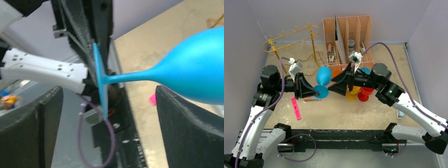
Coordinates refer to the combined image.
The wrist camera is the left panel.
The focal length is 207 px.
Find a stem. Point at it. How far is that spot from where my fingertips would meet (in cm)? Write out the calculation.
Where the fingertips would meet: at (109, 88), depth ≈ 15.0 cm
Stem: at (129, 76), depth ≈ 20.3 cm
Forward = object depth - fingertip depth = 20.3 - 15.0 = 5.3 cm
Right of the fingertips ≈ 1.9 cm
Down from the fingertips ≈ -0.7 cm
Distance = sqrt(forward^2 + right^2 + down^2) = sqrt(5.3^2 + 1.9^2 + (-0.7)^2) = 5.7 cm
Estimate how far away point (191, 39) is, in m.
0.192
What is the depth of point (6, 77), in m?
0.476
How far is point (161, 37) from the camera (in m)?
0.668
